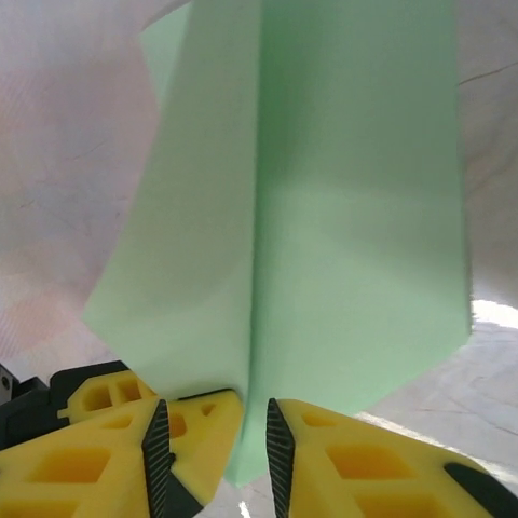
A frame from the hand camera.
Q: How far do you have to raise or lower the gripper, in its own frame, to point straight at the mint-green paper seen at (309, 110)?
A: The gripper should go 6 cm up.
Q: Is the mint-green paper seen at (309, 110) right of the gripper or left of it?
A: Right!
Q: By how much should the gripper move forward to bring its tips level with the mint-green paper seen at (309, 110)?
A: Something like 5 cm.
